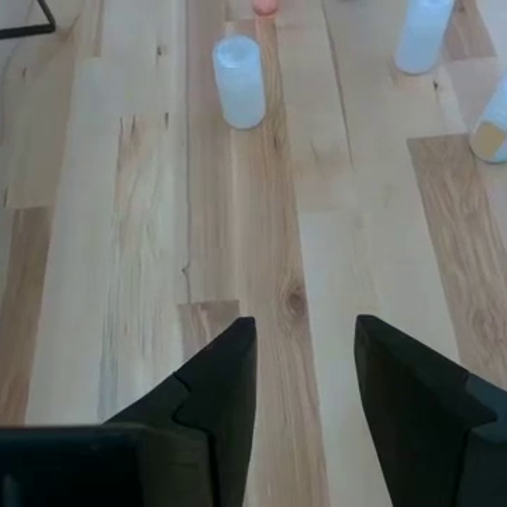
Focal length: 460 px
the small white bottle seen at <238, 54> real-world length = 0.065 metres
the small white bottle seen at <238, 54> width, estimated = 0.033 metres
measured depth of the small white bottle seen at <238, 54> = 0.304 metres
